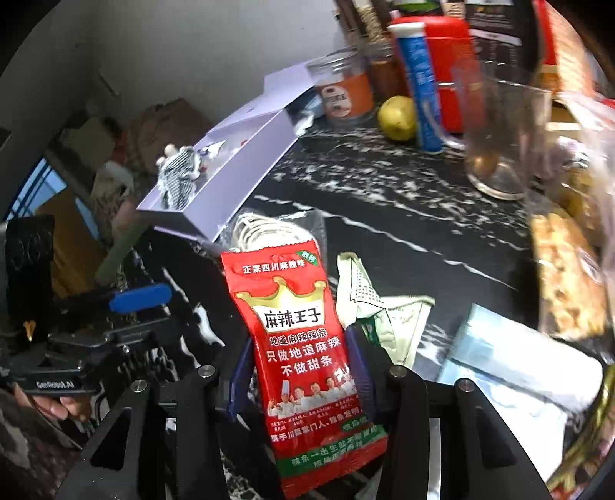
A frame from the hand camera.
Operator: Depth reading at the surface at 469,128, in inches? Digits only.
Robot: 5.3
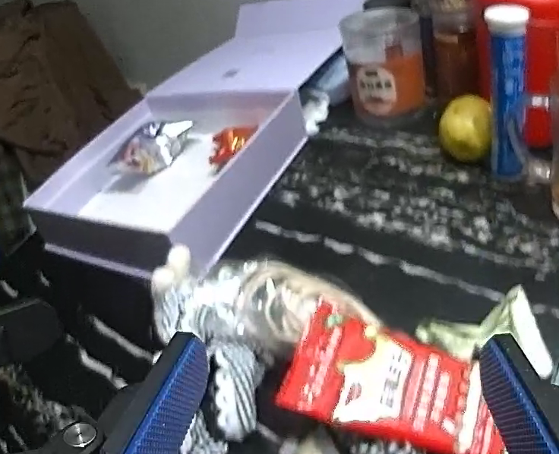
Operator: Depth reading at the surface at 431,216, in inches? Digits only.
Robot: 14.1
